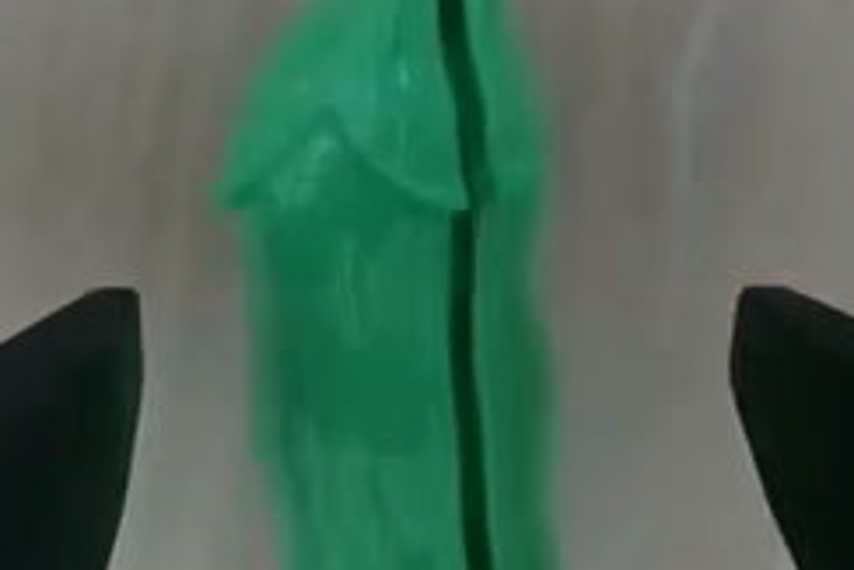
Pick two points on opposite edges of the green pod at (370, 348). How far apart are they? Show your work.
Actual span ~ 3.3 cm
Edges: (258, 354), (541, 340)
Span in the image = sqrt((541 - 258)**2 + (354 - 340)**2) = 283 px
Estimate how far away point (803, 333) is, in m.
0.094
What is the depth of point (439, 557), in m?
0.132
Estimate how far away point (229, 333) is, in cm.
13.2
